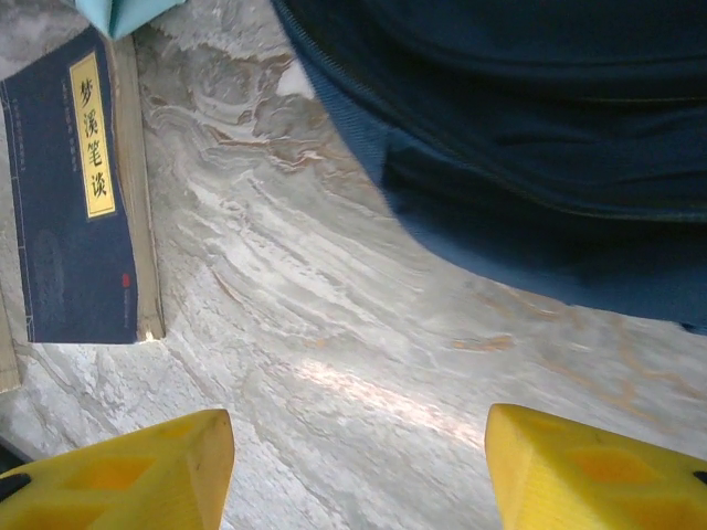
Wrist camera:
distance the surface at x=397, y=33 to the surface at x=114, y=283 = 21.2 cm
the surface at x=516, y=34 range from camera = 11.7 cm
depth to the surface at x=240, y=410 = 23.4 cm
closest to lens, the surface at x=397, y=33 or the surface at x=114, y=283 = The surface at x=397, y=33
